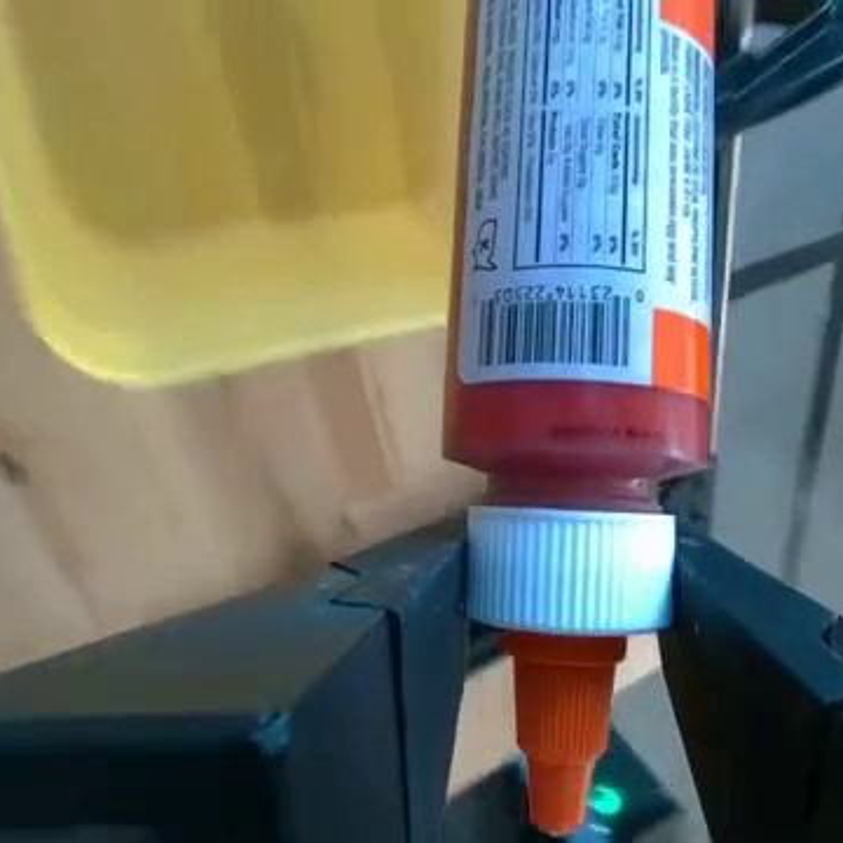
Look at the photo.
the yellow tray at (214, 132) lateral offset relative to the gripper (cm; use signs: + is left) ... 8.4
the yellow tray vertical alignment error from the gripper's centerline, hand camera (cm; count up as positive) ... 5.7
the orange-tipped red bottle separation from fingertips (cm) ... 3.4
